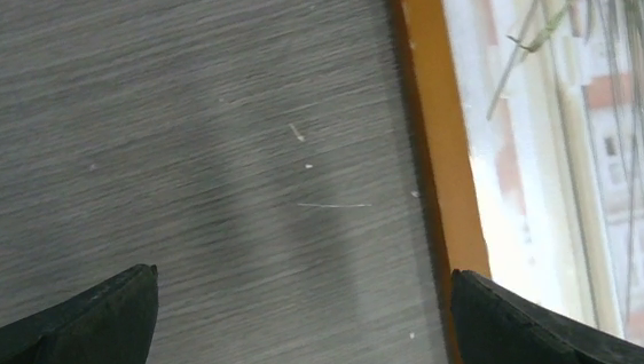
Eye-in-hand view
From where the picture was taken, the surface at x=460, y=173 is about 244 mm away.
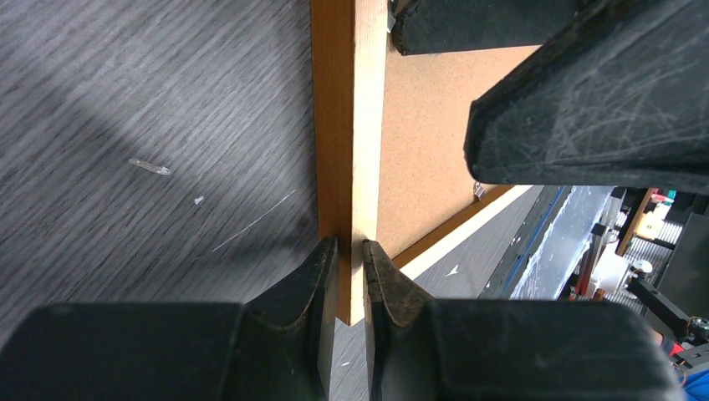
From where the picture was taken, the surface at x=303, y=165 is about 135 mm away.
